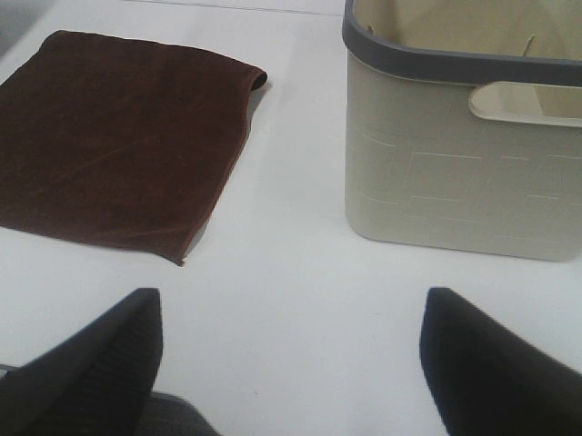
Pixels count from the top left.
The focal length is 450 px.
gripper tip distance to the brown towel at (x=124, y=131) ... 44.6 centimetres
